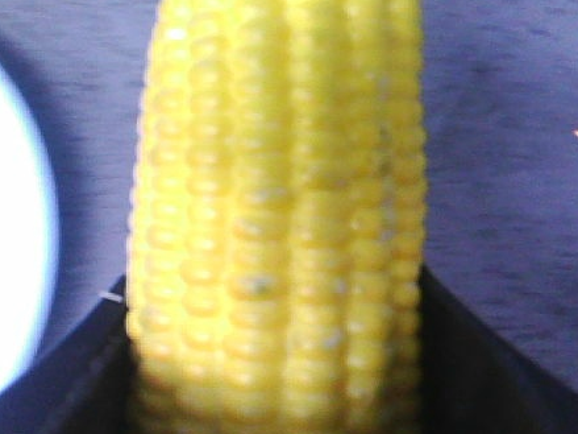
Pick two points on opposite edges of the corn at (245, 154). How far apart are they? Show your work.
Physical size ≈ 4.2 cm
Edges: (138, 152), (422, 159)
Size in the image = sqrt((422 - 138)^2 + (159 - 152)^2) = 284 px
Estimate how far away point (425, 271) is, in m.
0.098
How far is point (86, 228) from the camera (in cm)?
22.7
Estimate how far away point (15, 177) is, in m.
0.218
